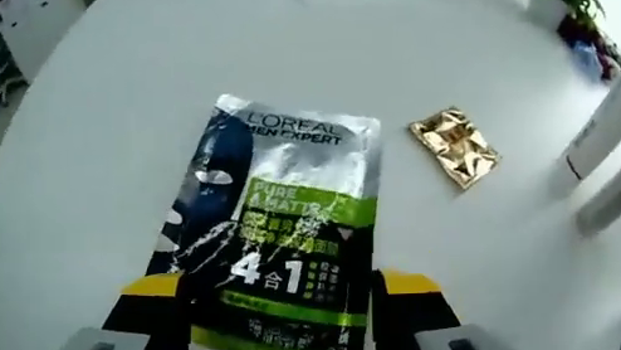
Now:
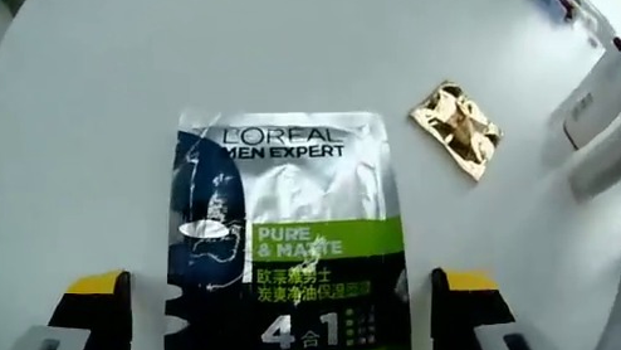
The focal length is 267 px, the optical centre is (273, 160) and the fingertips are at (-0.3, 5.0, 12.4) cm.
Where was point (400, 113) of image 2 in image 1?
[400, 125]
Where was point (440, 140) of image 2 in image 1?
[433, 151]
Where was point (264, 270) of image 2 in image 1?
[250, 213]
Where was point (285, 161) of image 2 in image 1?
[291, 141]
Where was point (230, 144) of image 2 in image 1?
[252, 123]
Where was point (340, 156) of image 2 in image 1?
[335, 145]
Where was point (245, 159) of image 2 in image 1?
[260, 135]
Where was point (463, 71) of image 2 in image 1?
[477, 106]
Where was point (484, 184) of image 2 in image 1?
[473, 197]
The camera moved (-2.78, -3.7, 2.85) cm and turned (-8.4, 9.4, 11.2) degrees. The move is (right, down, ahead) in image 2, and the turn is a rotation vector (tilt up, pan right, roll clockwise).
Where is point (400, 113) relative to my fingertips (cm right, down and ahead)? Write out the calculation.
In image 1: (400, 125)
Lens distortion: large, but it has little effect on this depth
Corrected for the turn = (400, 125) rotated by (8.4, -9.4, -11.2) degrees = (341, 68)
Disparity in x = 341 - 400 = -59 px
Pixels from centre = 341 - 273 = 68 px
Depth = (focal length * move right - pixels from centre * move ahead) / disparity = (267 * (-2.78) - 68 * 2.85) / (-59) = (-742.26 - 193.8) / (-59) = -936.06 / (-59) = 15.9 cm
Right of the camera ≈ 8.3 cm
Down from the camera ≈ -3.0 cm
From the fingertips = (right, down, depth) - fingertips = (8.3, -3.0, 15.9) - (-0.3, 5.0, 12.4) = (8.6, -8.0, 3.5) cm
Between the fingers? no
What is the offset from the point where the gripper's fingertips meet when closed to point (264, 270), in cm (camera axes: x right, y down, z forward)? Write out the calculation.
In image 1: (250, 213)
Lens distortion: small
Corrected for the turn = (250, 213) rotated by (8.4, -9.4, -11.2) degrees = (213, 182)
Disparity in y = 182 - 270 = -88 px
Pixels from centre = 182 - 160 = 22 px
Depth = (focal length * move down - pixels from centre * move ahead) / disparity = (267 * (-3.7) - 22 * 2.85) / (-88) = (-987.9 - 62.7) / (-88) = -1050.6 / (-88) = 11.9 cm
Right of the camera ≈ -0.4 cm
Down from the camera ≈ 5.2 cm
From the fingertips = (right, down, depth) - fingertips = (-0.4, 5.2, 11.9) - (-0.3, 5.0, 12.4) = (-0.1, 0.2, -0.5) cm
Between the fingers? yes
